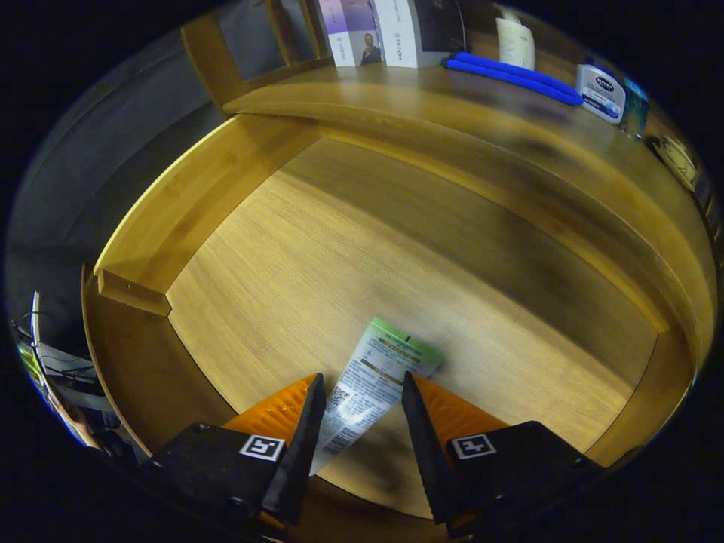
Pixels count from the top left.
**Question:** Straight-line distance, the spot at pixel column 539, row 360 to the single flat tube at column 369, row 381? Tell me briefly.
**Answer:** Roughly 118 millimetres in a straight line.

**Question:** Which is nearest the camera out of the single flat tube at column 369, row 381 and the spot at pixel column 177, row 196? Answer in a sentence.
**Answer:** The single flat tube at column 369, row 381 is closer.

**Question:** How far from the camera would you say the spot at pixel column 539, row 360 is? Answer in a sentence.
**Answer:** It's about 125 millimetres away.

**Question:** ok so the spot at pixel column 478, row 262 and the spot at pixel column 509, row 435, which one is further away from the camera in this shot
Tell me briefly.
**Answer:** The spot at pixel column 478, row 262.

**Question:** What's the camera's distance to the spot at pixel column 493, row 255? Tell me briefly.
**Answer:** About 161 millimetres from the camera.

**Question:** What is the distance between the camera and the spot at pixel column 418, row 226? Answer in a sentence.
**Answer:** Its depth is about 181 millimetres.

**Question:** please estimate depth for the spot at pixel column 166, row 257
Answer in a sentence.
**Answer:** The spot at pixel column 166, row 257 sits about 192 millimetres away.

